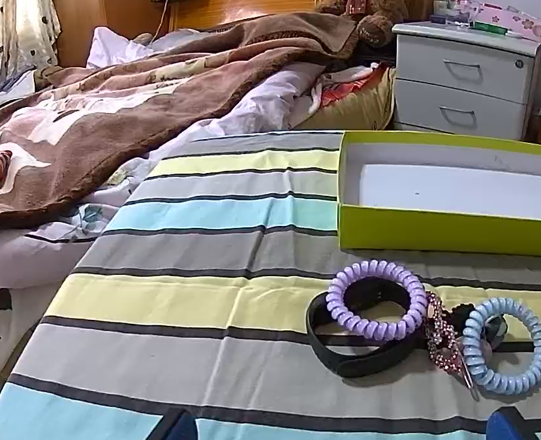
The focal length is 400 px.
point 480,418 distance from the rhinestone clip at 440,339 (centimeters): 4.6
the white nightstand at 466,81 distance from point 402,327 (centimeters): 102.1
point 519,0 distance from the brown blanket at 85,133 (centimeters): 143.0
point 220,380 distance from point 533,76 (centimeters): 114.1
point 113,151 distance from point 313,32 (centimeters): 78.8
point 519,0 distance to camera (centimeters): 110.3
